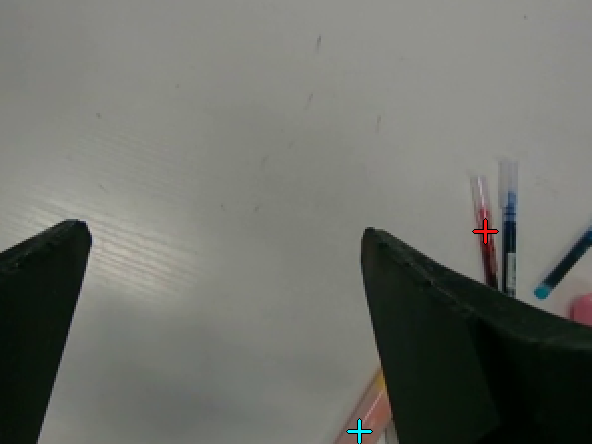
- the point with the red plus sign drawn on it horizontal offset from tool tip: right by 212 mm
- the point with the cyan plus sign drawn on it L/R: right
